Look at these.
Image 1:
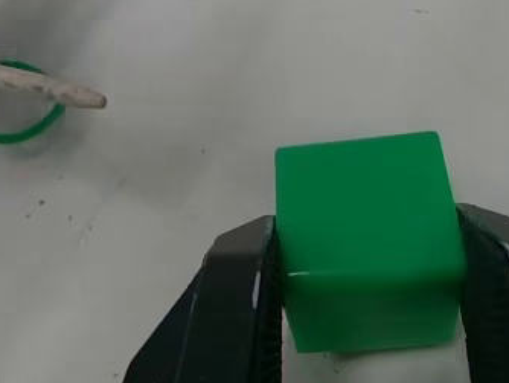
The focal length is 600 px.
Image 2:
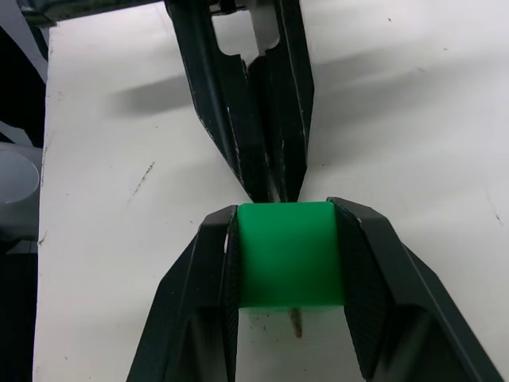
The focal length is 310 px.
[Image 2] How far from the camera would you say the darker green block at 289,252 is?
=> Approx. 8.3 centimeters
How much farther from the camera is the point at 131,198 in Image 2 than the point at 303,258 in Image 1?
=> 3.6 centimeters
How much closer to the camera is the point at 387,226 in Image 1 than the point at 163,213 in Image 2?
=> 3.3 centimeters
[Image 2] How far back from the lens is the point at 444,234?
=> Approx. 11.0 centimeters
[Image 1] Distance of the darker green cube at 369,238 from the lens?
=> Approx. 8.8 centimeters
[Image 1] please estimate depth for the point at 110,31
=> Approx. 17.8 centimeters
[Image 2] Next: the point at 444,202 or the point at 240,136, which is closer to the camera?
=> The point at 240,136
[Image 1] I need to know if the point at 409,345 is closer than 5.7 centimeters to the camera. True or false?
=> False
